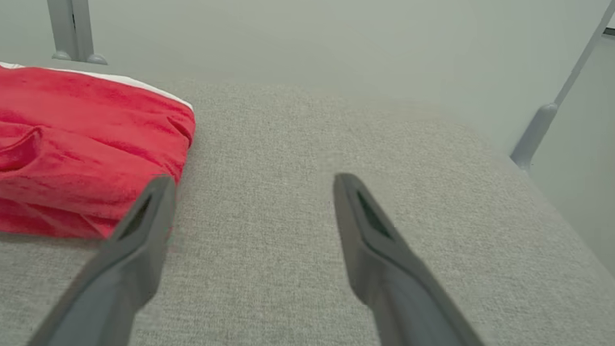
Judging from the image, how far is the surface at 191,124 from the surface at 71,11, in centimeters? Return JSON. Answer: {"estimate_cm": 56.7}
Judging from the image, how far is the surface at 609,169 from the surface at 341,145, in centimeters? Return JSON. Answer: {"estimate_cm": 170.6}
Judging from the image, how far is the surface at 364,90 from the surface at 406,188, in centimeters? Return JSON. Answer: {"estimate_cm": 54.6}
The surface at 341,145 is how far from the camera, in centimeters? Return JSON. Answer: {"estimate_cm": 36.2}
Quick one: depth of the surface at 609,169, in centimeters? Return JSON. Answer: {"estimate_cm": 167.2}
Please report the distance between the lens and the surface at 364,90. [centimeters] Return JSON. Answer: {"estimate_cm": 84.5}
